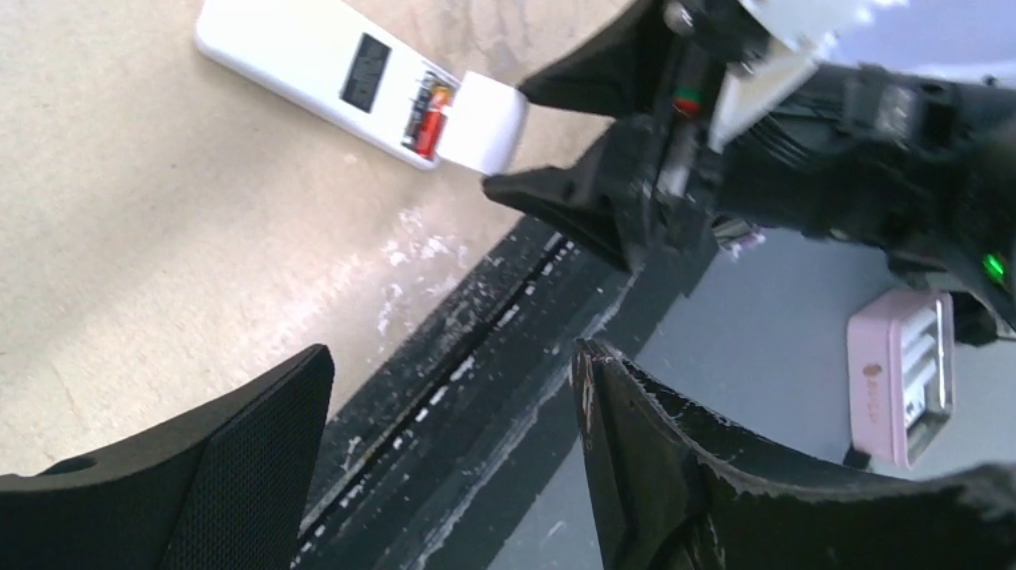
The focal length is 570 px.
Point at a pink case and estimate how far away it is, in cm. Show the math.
Location: (895, 433)
Opposite edges: (901, 289), (901, 465)
Size in pixels = 465 - 289 = 176 px
Actual size ≈ 22.3 cm
Distance = focal length · actual size / size in pixels = 570 · 22.3 / 176 = 72.2 cm
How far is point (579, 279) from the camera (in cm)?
40.1
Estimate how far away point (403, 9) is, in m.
0.313
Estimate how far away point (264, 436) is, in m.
0.098
